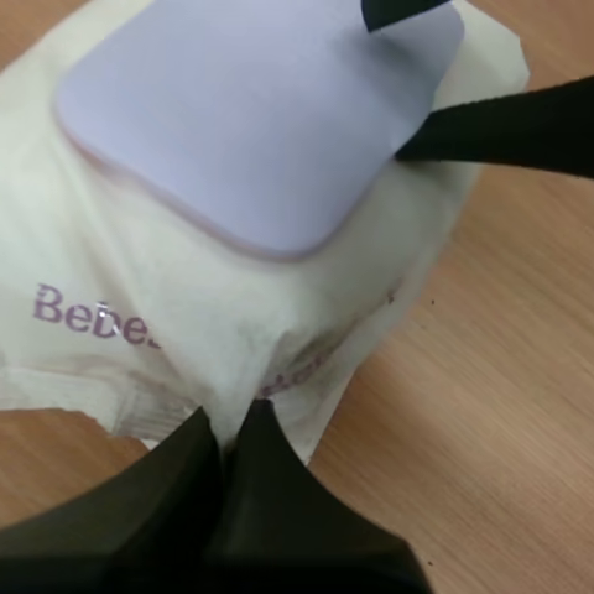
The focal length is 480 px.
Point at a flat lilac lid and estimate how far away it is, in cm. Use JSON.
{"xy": [259, 111], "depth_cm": 10.6}
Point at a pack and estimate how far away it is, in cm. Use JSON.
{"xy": [73, 298], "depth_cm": 10.0}
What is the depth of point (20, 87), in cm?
10.5
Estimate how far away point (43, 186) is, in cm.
9.7
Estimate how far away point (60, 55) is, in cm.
10.8
